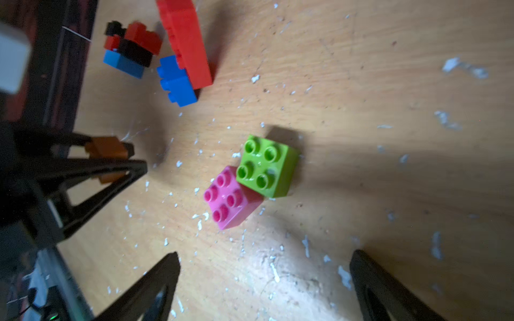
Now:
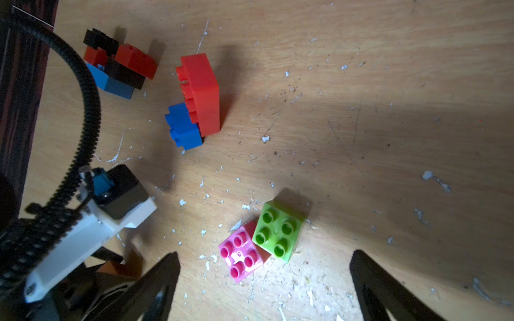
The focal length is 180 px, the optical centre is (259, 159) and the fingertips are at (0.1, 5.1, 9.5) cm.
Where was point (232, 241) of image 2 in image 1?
[216, 183]
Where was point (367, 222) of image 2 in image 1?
[372, 143]
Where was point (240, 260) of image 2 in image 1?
[223, 202]
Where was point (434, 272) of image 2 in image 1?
[470, 189]
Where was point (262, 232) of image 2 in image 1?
[244, 165]
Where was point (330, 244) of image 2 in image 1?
[327, 178]
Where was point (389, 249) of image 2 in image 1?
[403, 170]
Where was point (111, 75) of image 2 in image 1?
[122, 53]
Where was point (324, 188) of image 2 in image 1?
[318, 114]
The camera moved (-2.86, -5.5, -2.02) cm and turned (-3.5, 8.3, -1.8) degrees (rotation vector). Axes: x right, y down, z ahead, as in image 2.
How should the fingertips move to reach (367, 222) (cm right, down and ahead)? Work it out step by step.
Same point in image 1: (372, 143)
Lens distortion: small
Without the rotation = (372, 143) rotated by (3.5, -8.3, 1.8) degrees = (340, 136)
Parallax in y = 136 - 222 = -86 px
Pixels from centre = 136 - 159 = -23 px
Depth = (focal length · move down - pixels from centre · move ahead) / parallax = (180 · (-5.5) - (-23) · (-2.02)) / (-86) = (-990 - 46.46) / (-86) = -1036.46 / (-86) = 12.1 cm
Right of the camera ≈ 7.2 cm
Down from the camera ≈ 4.0 cm
From the fingertips = (right, down, depth) - fingertips = (7.2, 4.0, 12.1) - (0.1, 5.1, 9.5) = (7.1, -1.1, 2.6) cm
Would closing now pinch that exact spot? no
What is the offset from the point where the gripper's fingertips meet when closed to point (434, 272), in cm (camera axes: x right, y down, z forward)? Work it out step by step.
Same point in image 1: (470, 189)
Lens distortion: small
Without the rotation = (470, 189) rotated by (3.5, -8.3, 1.8) degrees = (415, 180)
Parallax in y = 180 - 272 = -92 px
Pixels from centre = 180 - 159 = 21 px
Depth = (focal length · move down - pixels from centre · move ahead) / parallax = (180 · (-5.5) - 21 · (-2.02)) / (-92) = (-990 - (-42.42)) / (-92) = -947.58 / (-92) = 10.3 cm
Right of the camera ≈ 10.1 cm
Down from the camera ≈ 6.1 cm
From the fingertips = (right, down, depth) - fingertips = (10.1, 6.1, 10.3) - (0.1, 5.1, 9.5) = (10.0, 1.0, 0.8) cm
Would closing now pinch that exact spot? no
